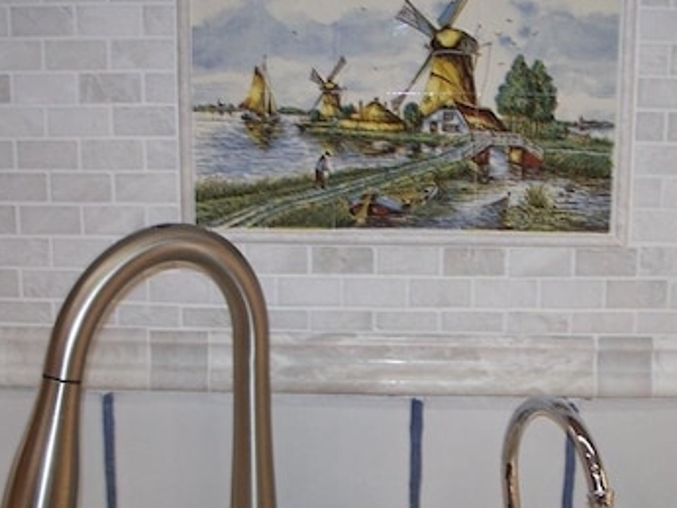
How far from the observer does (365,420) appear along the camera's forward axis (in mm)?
990

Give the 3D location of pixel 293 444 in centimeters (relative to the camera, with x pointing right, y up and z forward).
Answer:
(-4, -18, 100)

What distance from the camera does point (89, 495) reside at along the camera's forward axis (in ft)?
3.33

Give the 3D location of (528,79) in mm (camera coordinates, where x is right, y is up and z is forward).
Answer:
(174, 159, 970)

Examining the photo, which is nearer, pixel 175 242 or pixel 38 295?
pixel 175 242

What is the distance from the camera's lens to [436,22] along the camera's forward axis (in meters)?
0.97

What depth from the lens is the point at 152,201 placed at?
39.6 inches

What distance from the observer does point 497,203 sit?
99 cm

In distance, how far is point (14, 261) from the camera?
1021mm

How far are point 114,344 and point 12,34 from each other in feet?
0.99

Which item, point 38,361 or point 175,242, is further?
point 38,361

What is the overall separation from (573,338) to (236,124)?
0.38 metres

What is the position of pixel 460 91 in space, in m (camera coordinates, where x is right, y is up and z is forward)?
(0.11, 0.15, 0.97)

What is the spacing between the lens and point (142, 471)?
1.01m

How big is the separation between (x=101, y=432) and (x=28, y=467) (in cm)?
19

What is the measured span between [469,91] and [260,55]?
194 millimetres

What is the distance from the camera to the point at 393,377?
992mm

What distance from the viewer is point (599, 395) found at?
39.1 inches

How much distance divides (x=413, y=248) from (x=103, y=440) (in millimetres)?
345

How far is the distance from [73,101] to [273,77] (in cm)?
19
